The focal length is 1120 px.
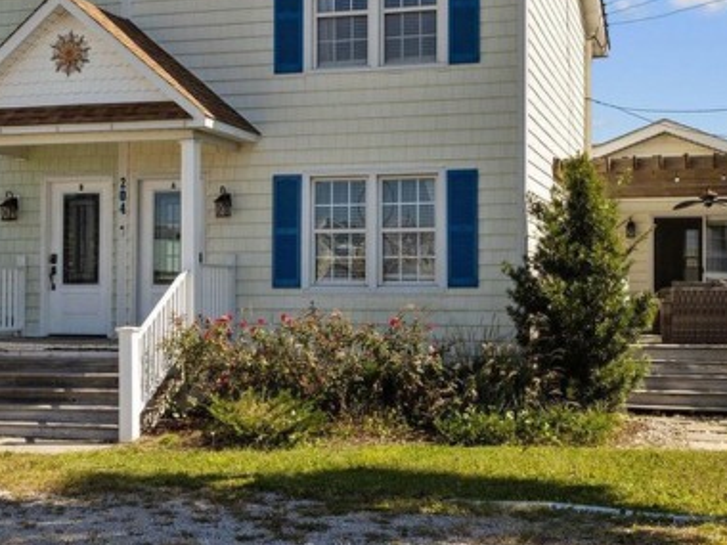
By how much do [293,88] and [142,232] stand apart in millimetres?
2967

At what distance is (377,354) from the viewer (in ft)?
43.3

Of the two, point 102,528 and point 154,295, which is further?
point 154,295

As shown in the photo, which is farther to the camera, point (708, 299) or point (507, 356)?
point (708, 299)

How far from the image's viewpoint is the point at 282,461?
35.8 feet

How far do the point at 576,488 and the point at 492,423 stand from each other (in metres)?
2.64

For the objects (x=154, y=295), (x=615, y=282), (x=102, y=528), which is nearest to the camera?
(x=102, y=528)

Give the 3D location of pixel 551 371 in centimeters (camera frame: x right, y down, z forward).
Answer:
(217, 114, 1298)

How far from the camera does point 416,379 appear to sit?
510 inches

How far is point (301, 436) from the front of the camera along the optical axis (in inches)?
472

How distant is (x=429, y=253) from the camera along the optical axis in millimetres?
14558

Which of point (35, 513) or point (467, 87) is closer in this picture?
point (35, 513)

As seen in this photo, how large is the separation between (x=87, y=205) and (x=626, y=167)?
25.3 ft

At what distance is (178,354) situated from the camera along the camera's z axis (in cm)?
1345

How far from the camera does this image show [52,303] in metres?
16.0

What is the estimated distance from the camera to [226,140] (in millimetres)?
14609

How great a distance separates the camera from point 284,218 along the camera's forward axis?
14.9m

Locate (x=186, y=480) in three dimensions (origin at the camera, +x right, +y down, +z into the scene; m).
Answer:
(-1.57, 1.84, 10.17)

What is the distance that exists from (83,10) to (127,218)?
3.04 metres

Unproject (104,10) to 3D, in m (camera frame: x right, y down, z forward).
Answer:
(-3.63, -3.68, 15.66)

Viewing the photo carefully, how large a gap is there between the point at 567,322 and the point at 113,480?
17.6ft

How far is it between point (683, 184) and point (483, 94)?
4043 mm

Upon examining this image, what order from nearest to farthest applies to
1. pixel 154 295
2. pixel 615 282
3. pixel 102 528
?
pixel 102 528, pixel 615 282, pixel 154 295
